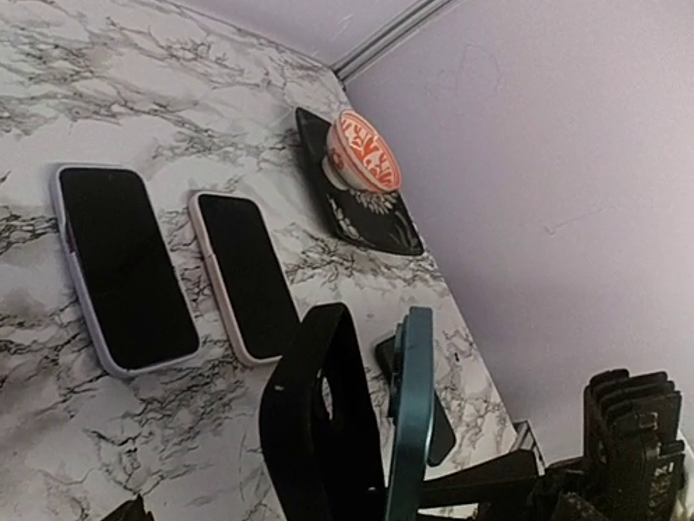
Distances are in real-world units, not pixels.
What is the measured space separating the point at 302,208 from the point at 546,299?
445 mm

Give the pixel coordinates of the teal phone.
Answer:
[408, 461]

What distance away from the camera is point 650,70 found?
0.604 metres

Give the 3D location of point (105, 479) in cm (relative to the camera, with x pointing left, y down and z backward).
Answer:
(13.4, 11.9, -21.7)

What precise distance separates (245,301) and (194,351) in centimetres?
7.0

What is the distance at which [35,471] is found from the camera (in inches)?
7.44

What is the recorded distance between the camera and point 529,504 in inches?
7.19

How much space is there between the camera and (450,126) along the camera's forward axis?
78.9cm

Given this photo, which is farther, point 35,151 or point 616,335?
point 616,335

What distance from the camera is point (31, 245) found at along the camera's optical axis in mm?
247

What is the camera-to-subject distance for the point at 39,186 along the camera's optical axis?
268 millimetres

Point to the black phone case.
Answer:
(313, 453)

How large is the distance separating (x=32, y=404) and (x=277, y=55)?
0.592 metres

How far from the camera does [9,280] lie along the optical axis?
0.226 m

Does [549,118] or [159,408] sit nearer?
[159,408]

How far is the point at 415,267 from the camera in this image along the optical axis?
2.167ft

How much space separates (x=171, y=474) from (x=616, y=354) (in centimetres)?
67.8

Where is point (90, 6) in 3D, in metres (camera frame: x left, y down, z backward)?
(0.259, -0.261, -0.384)

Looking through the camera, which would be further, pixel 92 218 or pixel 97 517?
pixel 92 218
